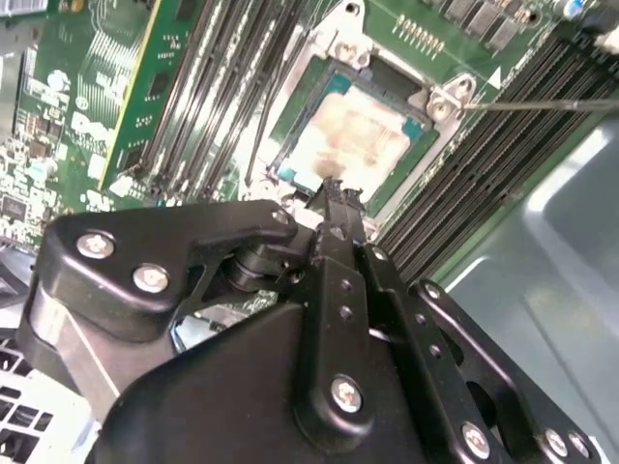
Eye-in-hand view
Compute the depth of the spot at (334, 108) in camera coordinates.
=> 158 mm
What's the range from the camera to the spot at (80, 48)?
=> 152 mm
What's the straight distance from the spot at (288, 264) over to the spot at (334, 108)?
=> 78 mm
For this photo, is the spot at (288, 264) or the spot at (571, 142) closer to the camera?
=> The spot at (288, 264)
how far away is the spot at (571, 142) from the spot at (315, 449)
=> 180 mm
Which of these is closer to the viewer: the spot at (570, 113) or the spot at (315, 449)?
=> The spot at (315, 449)
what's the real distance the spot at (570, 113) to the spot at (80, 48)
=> 207 mm
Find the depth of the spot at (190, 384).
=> 58 mm
